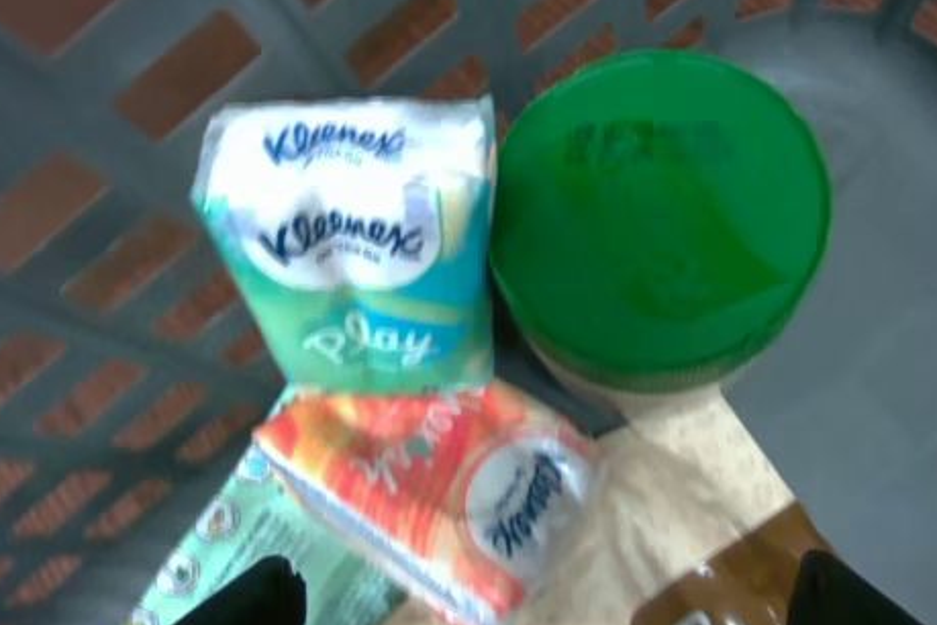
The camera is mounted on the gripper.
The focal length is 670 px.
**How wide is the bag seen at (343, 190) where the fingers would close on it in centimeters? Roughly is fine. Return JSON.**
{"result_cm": 5}

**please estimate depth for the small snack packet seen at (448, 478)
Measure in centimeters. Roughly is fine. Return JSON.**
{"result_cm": 16}

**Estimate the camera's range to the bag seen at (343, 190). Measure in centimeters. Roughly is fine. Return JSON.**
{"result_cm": 11}

